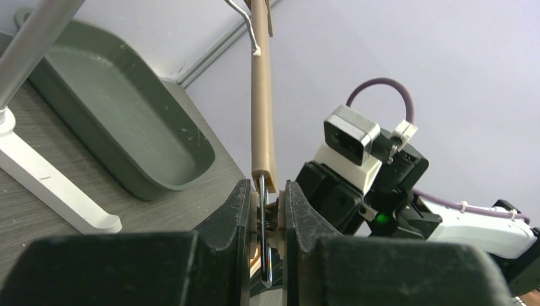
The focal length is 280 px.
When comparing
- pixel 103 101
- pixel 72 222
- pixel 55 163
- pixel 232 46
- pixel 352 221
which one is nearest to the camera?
pixel 352 221

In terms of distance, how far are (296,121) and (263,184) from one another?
0.71 meters

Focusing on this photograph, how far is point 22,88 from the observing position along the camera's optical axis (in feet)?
1.26

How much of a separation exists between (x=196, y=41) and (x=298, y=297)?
84.6 centimetres

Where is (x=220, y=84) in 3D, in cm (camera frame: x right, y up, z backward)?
(-16.0, 21.8, -89.3)

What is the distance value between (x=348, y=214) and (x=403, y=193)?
5.40 inches

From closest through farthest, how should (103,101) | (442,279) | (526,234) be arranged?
(442,279)
(526,234)
(103,101)

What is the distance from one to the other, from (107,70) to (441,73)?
0.81 meters

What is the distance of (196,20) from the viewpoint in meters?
0.72

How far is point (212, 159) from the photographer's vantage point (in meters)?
0.59

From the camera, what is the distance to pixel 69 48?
1.661ft

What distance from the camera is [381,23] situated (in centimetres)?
76.6

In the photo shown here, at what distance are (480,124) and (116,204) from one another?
84.5cm

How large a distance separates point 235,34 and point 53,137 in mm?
621

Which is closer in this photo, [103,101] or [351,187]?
[351,187]

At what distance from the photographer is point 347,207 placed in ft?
0.75

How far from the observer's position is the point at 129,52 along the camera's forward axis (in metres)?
0.59

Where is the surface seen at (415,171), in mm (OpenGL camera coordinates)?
(165, -21, -314)

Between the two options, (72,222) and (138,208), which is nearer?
(72,222)

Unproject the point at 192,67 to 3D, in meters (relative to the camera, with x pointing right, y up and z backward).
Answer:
(-0.247, 0.272, -0.887)

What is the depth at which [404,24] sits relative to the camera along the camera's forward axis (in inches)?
29.62

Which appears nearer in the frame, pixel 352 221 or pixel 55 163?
pixel 352 221

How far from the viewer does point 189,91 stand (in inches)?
36.17
